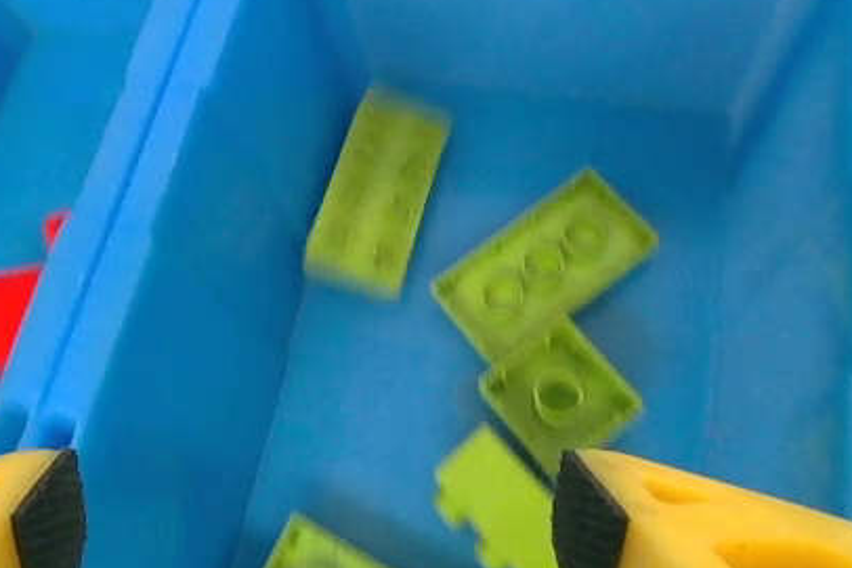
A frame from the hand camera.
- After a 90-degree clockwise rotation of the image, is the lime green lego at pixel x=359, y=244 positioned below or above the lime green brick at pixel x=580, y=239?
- above
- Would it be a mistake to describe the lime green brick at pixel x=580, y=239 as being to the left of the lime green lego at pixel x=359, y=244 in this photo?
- yes
